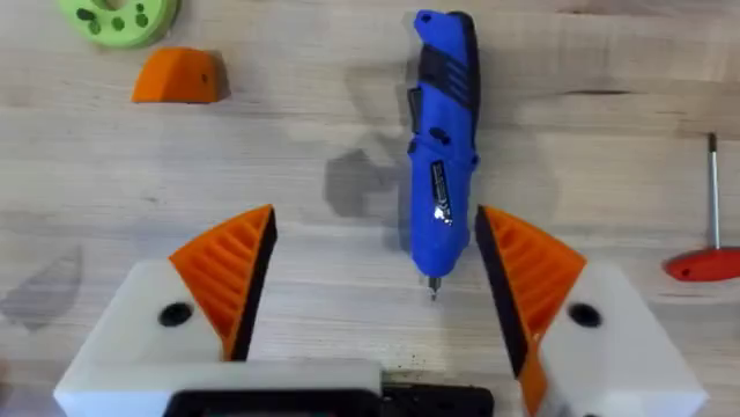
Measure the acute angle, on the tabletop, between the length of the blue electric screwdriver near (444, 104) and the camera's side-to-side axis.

89°.

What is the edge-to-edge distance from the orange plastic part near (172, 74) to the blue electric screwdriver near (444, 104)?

14.5 centimeters.

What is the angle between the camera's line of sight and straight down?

15°.

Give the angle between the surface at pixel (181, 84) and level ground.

83°.

